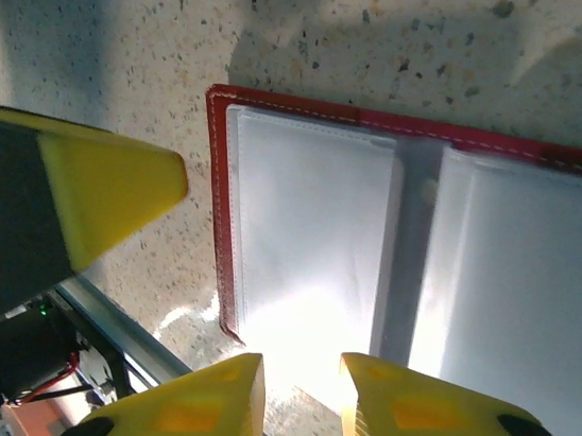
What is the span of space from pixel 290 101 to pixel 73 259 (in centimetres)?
7.2

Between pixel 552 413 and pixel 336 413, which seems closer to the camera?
pixel 552 413

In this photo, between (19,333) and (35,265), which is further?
(19,333)

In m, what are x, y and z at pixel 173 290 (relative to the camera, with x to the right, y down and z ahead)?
(-0.061, 0.038, 0.218)

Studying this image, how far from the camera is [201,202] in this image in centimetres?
17.2

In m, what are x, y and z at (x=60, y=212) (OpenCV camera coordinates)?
(-0.056, -0.001, 0.102)

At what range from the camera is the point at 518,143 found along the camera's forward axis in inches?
3.32

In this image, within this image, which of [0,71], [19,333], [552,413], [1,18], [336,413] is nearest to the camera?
[552,413]

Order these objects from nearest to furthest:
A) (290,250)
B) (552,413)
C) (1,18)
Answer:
1. (552,413)
2. (290,250)
3. (1,18)

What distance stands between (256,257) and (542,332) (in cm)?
8.8

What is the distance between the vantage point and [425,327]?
105 mm

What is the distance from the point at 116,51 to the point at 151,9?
1.38 inches

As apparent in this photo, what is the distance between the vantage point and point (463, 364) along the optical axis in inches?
3.98

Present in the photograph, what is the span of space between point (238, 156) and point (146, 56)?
2.65 inches

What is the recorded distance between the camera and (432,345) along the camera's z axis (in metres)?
0.106

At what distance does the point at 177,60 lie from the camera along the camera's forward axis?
152 mm

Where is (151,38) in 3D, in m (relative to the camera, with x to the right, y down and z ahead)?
(-0.053, -0.069, 0.159)

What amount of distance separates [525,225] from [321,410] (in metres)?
0.117

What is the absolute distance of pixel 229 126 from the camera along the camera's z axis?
0.137m

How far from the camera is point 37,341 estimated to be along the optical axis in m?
0.348

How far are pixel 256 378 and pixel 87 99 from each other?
0.189 meters

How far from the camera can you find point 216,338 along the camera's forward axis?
204 millimetres

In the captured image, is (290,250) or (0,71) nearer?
(290,250)
